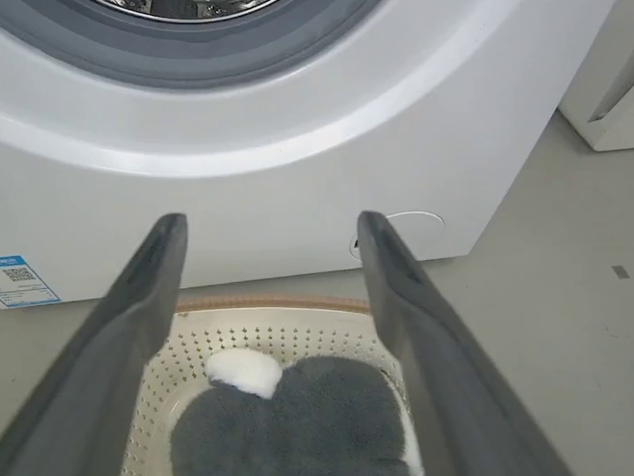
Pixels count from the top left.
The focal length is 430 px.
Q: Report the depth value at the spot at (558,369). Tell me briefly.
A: Somewhere near 54.1 cm.
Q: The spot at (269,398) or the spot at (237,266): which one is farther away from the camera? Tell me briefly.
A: My answer is the spot at (237,266).
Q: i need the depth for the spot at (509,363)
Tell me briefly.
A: Approximately 54.3 cm.
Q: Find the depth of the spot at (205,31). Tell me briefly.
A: Looks like 35.2 cm.
